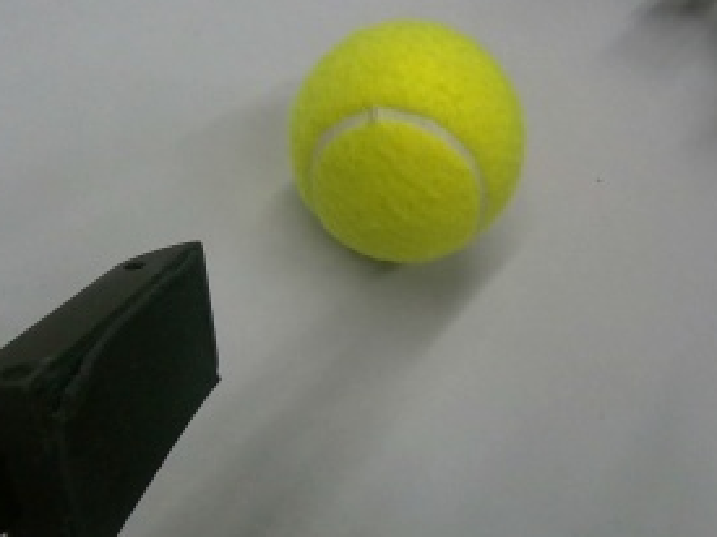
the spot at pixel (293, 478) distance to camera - 147 mm
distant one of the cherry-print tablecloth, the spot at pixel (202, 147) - not found
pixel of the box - no box in view
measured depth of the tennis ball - 130 mm
